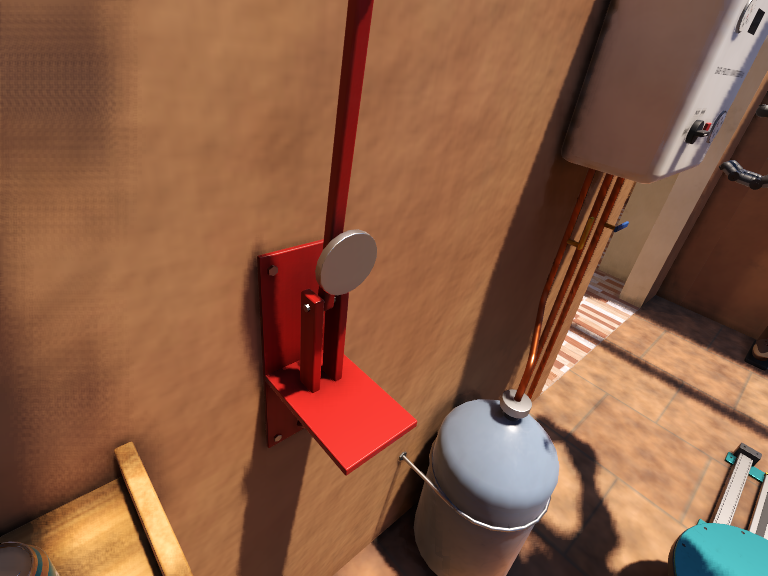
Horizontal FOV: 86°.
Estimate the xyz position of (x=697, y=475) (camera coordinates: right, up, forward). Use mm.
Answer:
(1193, -714, 1578)

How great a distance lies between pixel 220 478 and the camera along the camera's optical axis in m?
0.64

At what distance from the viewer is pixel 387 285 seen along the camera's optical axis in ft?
2.28

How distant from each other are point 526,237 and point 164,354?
800 millimetres

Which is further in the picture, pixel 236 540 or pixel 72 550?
pixel 236 540

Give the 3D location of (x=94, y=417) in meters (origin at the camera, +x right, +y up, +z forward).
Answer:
(-0.312, -0.140, 0.447)

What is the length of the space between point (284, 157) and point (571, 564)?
1.43 m

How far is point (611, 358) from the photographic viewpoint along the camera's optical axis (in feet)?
7.01

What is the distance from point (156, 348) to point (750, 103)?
2706 mm

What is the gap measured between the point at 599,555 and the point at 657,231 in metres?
1.88

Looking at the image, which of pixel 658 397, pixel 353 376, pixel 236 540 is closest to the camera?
pixel 353 376

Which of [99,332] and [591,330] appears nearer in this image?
[99,332]

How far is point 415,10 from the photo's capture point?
483 mm

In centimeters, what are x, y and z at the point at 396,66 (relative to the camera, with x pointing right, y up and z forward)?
(1.5, 26.8, 50.1)

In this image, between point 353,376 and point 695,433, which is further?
point 695,433

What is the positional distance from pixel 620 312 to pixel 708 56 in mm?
2156

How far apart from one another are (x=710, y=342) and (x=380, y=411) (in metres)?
2.62

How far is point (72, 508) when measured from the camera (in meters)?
0.47

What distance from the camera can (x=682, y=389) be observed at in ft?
6.54

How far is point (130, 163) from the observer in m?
0.36

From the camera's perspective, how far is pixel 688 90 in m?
0.69

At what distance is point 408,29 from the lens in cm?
48.8

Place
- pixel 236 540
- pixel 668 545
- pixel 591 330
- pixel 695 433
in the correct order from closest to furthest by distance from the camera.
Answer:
1. pixel 236 540
2. pixel 668 545
3. pixel 695 433
4. pixel 591 330
